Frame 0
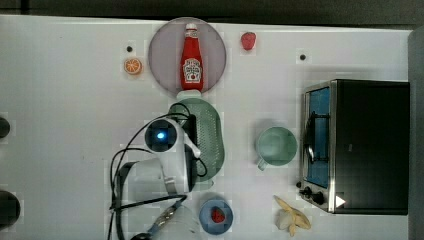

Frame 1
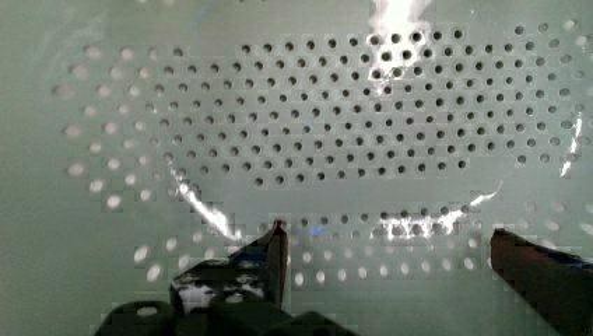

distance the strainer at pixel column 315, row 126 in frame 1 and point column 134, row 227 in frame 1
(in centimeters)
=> About 8 centimetres.
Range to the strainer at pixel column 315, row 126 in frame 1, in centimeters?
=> About 17 centimetres.
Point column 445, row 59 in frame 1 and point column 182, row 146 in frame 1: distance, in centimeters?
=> About 11 centimetres.
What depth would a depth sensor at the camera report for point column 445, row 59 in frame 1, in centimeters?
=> About 17 centimetres.
